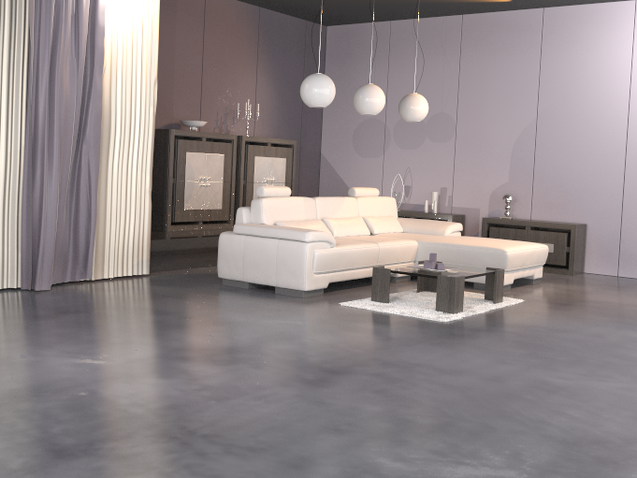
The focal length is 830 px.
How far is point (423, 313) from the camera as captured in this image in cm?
608

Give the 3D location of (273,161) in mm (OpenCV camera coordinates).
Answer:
(-543, -938, 9957)

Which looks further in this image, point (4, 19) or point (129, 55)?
point (129, 55)

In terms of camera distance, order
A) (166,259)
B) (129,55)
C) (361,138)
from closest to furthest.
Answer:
(129,55) → (166,259) → (361,138)

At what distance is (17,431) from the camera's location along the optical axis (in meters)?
3.02

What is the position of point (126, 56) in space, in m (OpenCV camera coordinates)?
(-1.64, -1.56, 6.93)

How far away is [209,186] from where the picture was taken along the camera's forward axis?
29.7 ft

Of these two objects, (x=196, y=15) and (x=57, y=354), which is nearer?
(x=57, y=354)

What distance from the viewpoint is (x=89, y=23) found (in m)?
6.45

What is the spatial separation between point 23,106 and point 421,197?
5769 millimetres

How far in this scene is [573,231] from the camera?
30.1ft

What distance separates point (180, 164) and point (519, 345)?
181 inches

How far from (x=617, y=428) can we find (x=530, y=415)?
34cm

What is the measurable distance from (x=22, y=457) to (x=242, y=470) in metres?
0.74

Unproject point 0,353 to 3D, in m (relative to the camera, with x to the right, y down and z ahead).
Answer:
(-1.64, 0.59, 4.19)

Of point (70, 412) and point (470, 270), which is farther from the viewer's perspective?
point (470, 270)

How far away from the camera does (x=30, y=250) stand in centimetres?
609

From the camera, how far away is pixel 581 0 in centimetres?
921

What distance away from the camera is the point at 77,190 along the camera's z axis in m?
6.55

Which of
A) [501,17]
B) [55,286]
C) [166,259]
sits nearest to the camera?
[55,286]

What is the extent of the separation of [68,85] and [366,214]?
3.39 m

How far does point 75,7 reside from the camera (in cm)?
628

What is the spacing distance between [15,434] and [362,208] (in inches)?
226
